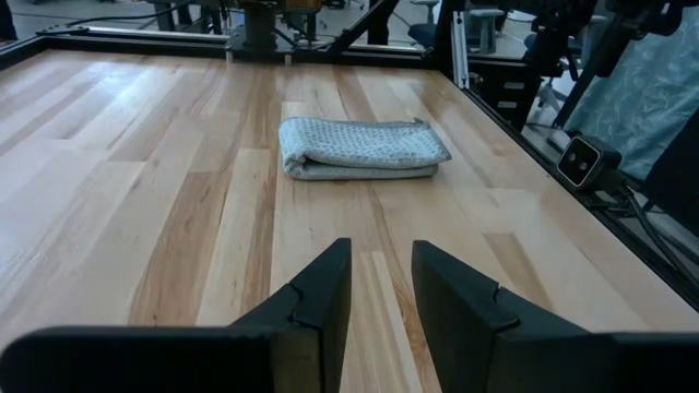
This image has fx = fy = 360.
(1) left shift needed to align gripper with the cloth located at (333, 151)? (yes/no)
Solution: yes
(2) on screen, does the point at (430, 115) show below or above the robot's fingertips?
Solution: The point at (430, 115) appears above the robot's fingertips in the camera image.
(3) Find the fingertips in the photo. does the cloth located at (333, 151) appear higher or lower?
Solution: The cloth located at (333, 151) is higher in the photo.
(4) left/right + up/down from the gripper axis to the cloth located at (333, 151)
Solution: Shift 3.2 centimetres to the left and 2.8 centimetres down.
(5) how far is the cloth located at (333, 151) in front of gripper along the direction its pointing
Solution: That'd be 29.2 centimetres.
